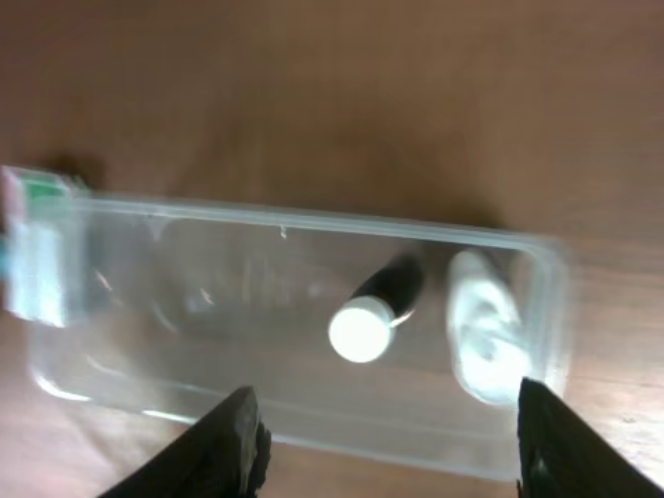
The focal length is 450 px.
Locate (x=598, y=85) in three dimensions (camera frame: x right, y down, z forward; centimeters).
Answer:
(17.4, -10.7, 27.6)

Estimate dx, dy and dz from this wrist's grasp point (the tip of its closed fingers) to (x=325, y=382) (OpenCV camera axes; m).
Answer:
(-0.012, 0.074, 0.272)

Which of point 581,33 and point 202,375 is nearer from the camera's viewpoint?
point 581,33

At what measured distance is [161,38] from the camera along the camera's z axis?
1.174 ft

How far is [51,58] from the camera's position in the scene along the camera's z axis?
0.389 m

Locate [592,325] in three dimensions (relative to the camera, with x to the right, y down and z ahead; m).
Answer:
(0.184, 0.054, 0.300)

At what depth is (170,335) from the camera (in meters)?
0.401

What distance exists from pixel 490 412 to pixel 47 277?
0.373 metres

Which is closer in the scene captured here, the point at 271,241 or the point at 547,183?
the point at 547,183

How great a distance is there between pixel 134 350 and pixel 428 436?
26.5 centimetres

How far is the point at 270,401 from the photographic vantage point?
38.4 centimetres

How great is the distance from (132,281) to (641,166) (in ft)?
1.325

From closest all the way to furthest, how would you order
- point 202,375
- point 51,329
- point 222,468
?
point 222,468 < point 202,375 < point 51,329

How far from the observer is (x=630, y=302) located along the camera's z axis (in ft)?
0.954

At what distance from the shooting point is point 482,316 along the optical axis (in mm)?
216

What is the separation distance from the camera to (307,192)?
1.130 feet

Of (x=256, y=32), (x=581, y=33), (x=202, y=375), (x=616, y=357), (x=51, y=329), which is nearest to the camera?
(x=581, y=33)

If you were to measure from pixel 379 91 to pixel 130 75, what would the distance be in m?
0.203

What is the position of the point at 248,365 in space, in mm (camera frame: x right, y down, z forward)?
(-69, 98, 384)

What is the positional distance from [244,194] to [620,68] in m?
0.278

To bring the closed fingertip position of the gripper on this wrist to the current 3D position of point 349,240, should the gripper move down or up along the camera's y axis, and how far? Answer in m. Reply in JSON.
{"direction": "up", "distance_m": 0.041}

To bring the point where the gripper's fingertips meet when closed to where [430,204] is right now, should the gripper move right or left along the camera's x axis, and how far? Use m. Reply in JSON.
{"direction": "right", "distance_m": 0.064}

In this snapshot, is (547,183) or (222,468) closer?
(222,468)

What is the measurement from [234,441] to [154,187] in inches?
13.24

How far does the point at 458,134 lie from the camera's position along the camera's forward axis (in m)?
0.306

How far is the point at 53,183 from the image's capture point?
14.83 inches

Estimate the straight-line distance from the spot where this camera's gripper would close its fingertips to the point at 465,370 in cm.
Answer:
14.0
